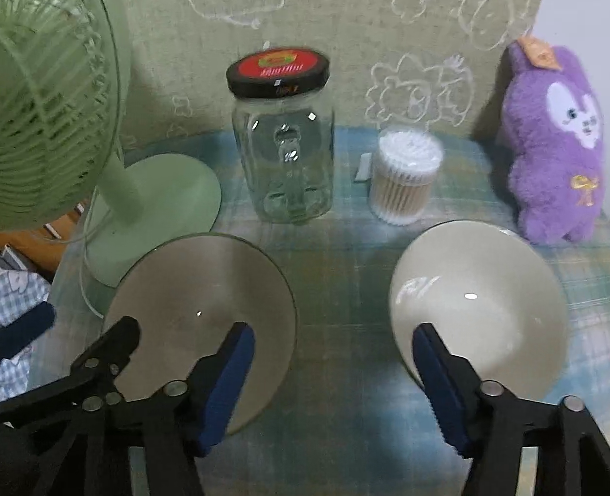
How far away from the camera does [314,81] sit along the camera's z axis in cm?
17.1

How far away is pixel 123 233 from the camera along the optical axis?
257 millimetres

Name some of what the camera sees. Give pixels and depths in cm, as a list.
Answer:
- grey bowl [203, 308]: 19.7 cm
- white bowl [479, 308]: 18.8 cm

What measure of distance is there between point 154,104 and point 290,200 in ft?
0.76

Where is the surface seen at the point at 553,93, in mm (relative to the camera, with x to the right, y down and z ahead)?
(226, -148, 181)

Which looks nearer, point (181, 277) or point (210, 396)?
point (210, 396)

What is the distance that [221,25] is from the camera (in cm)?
23.3

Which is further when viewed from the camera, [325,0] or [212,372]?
[325,0]

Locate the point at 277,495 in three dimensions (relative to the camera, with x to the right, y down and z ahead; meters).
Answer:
(-0.023, 0.165, 0.151)

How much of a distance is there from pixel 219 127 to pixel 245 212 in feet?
0.45

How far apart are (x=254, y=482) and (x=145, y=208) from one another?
258 mm

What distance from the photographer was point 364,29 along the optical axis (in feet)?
0.77

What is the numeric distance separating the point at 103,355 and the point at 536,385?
0.22m

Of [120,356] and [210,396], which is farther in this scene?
[120,356]

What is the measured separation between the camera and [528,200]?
233mm

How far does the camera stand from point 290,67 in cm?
17.1

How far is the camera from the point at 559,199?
8.07 inches

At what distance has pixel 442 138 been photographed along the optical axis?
325mm
